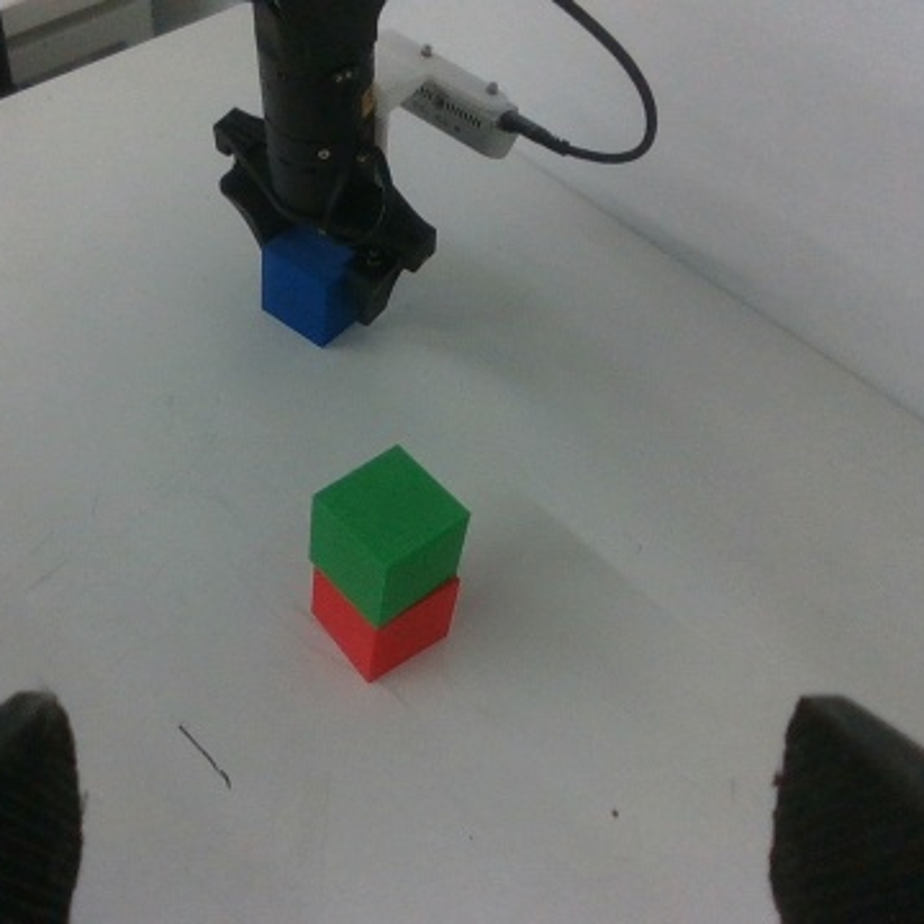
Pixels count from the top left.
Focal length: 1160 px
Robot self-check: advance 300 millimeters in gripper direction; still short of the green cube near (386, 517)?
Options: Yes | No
Yes
